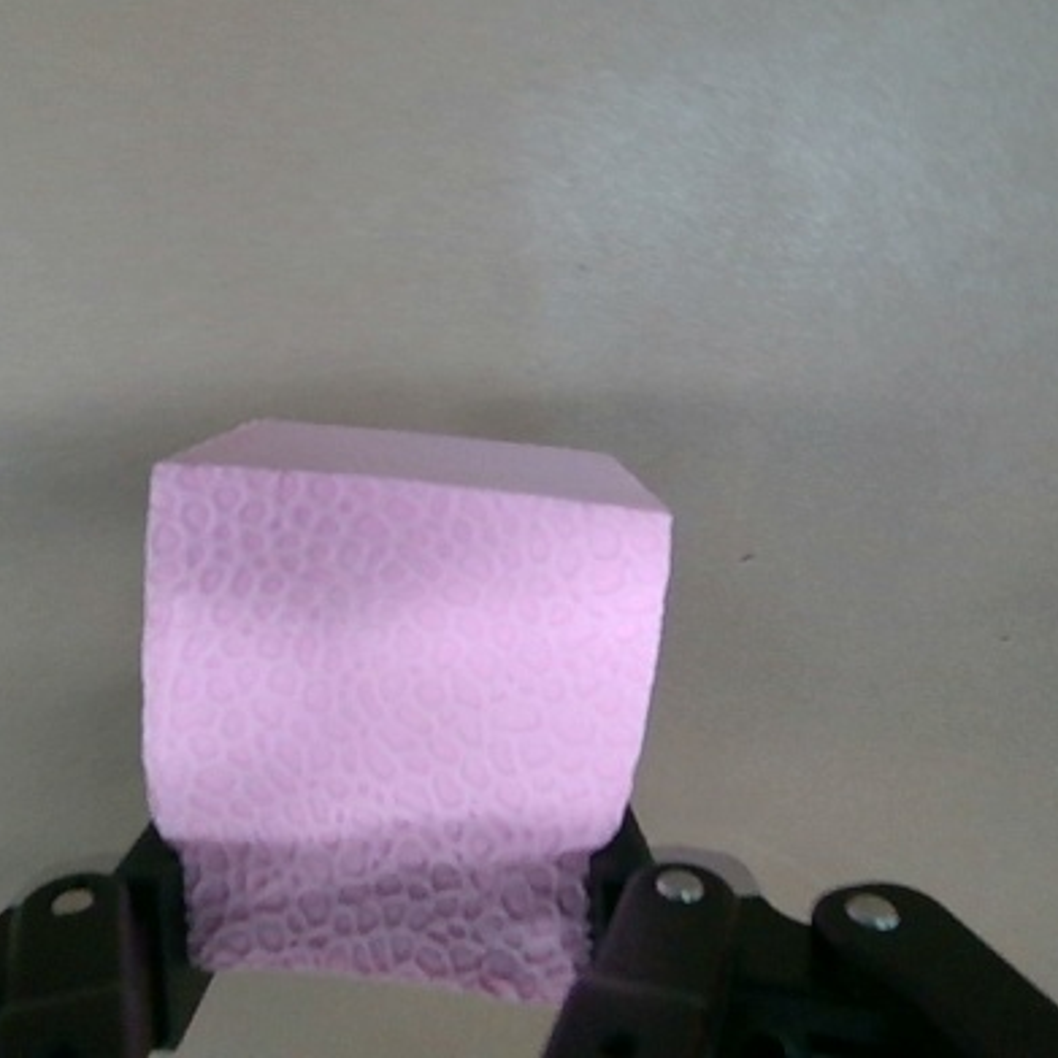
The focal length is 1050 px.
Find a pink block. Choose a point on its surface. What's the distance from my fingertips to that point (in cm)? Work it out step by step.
Where the fingertips would meet: at (402, 794), depth ~ 16.4 cm
Pink block: at (401, 645), depth ~ 11.5 cm
Ahead = object depth - fingertip depth = 11.5 - 16.4 = -4.9 cm
Right of the fingertips ~ 0.3 cm
Down from the fingertips ~ -3.4 cm
Total distance = sqrt(ahead**2 + right**2 + down**2) = sqrt((-4.9)**2 + 0.3**2 + (-3.4)**2) = 6.0 cm
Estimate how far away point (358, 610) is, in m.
0.12
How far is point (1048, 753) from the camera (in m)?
0.23
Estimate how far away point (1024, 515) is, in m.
0.23
